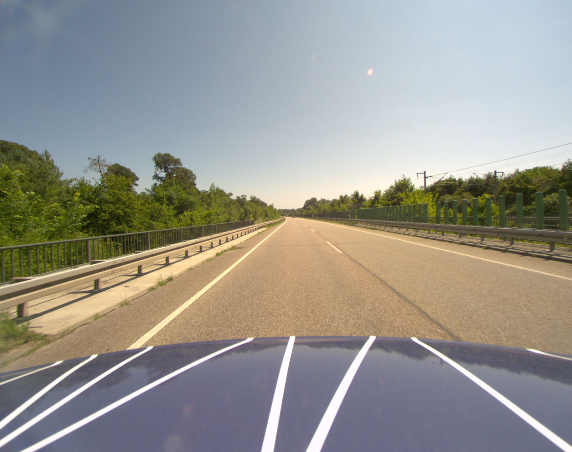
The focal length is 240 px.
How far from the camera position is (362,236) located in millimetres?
15910

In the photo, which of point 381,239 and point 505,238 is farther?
point 381,239

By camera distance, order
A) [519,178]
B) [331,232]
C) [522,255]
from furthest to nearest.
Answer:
[519,178], [331,232], [522,255]

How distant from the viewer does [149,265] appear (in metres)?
6.13

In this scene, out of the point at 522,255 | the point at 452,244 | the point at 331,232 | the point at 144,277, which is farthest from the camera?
the point at 331,232

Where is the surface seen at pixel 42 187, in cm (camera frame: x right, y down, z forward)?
(-2601, -417, 2598)

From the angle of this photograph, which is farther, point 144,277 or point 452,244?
point 452,244

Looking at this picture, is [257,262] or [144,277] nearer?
[144,277]

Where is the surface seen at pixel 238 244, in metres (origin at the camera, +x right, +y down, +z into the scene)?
(-2.68, 1.05, 13.68)

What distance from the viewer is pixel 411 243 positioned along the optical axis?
11.5 m

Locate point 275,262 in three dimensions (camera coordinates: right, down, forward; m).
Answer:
(-0.39, 1.30, 8.60)

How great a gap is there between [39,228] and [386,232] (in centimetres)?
1999

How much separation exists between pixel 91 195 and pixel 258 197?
91.0 ft

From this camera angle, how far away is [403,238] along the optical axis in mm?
13860

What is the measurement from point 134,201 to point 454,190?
71055 millimetres

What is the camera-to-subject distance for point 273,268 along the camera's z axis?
762cm

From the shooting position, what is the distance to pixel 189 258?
9.42 meters

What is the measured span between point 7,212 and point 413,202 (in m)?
29.2

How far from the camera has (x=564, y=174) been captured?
3954 cm

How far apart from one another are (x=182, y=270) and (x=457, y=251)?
385 inches

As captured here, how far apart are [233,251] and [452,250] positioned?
9335mm

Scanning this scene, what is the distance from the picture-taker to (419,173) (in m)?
40.6

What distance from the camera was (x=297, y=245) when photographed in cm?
1271
